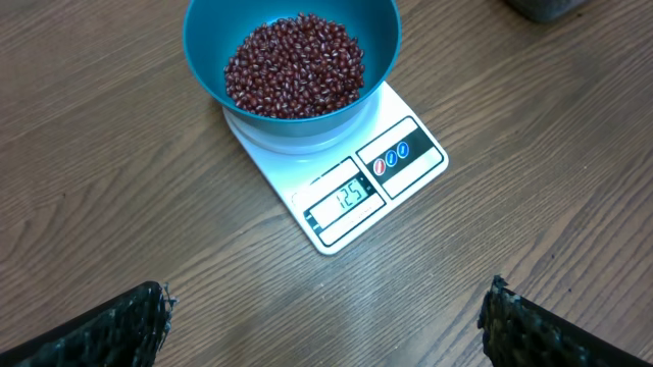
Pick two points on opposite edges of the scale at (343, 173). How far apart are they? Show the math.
True size: about 15.1 cm
Edges: (272, 186), (398, 95)
Size in pixels = sqrt((398 - 272)^2 + (186 - 95)^2) = 155 px
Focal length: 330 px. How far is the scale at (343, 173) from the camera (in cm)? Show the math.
Distance from the camera = focal length * true size / size in pixels = 330 * 15.1 / 155 = 32.1 cm
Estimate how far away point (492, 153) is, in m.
0.334
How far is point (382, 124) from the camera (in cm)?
31.7
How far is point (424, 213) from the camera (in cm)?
31.3
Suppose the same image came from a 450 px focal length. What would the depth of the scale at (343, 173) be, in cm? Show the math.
Distance from the camera = focal length * true size / size in pixels = 450 * 15.1 / 155 = 43.8 cm
